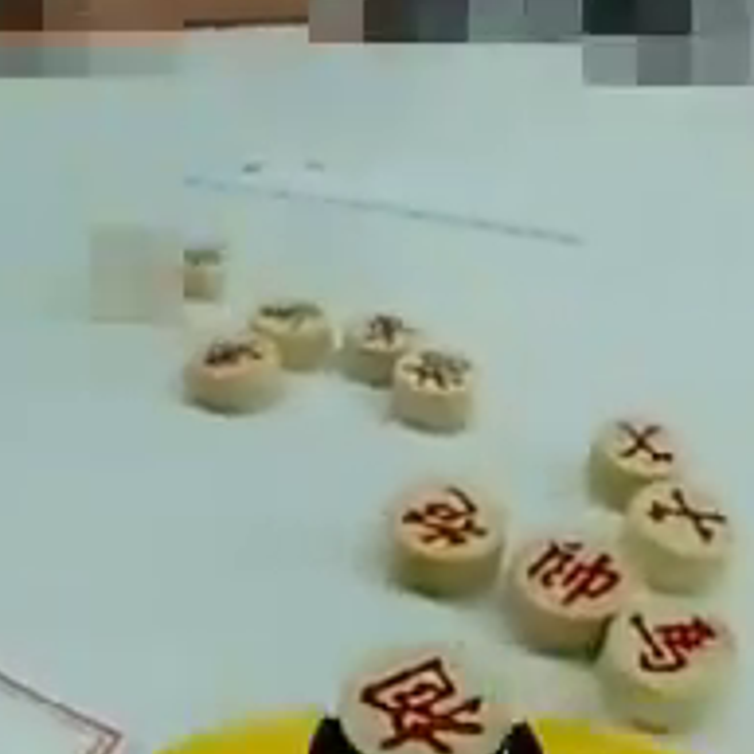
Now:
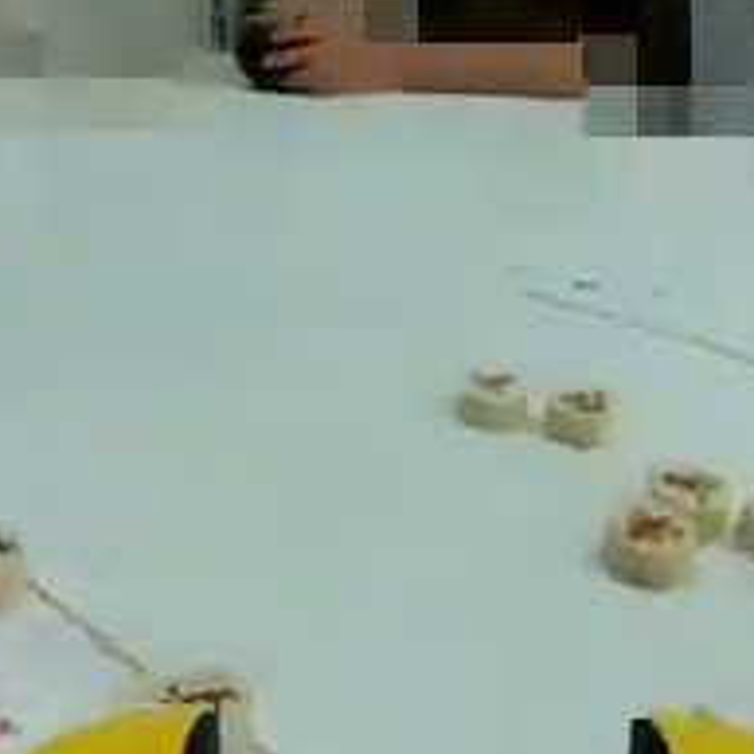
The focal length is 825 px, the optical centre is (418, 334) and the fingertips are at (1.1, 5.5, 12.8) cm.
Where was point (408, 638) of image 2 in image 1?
out of view
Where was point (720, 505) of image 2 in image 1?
[317, 332]
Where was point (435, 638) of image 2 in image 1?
[9, 469]
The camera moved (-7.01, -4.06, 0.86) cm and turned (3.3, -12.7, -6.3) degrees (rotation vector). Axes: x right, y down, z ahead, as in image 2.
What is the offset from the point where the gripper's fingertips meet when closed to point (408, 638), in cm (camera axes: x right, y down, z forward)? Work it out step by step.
In image 1: out of view, so can't triangulate
Estimated depth ~ 20.3 cm
Right of the camera ~ -0.3 cm
Down from the camera ~ 7.9 cm
Offset = (right, down, depth) - fingertips = (-0.3, 7.9, 20.3) - (1.1, 5.5, 12.8) = (-1.4, 2.4, 7.5) cm
Would closing now pinch that exact spot? no
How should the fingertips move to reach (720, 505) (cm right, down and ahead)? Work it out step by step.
In image 1: (317, 332)
Lens distortion: too large to triangulate
Estimated depth ~ 24.0 cm
Right of the camera ~ 9.4 cm
Down from the camera ~ 5.3 cm
Offset = (right, down, depth) - fingertips = (9.4, 5.3, 24.0) - (1.1, 5.5, 12.8) = (8.3, -0.2, 11.2) cm
Would closing now pinch that exact spot? no
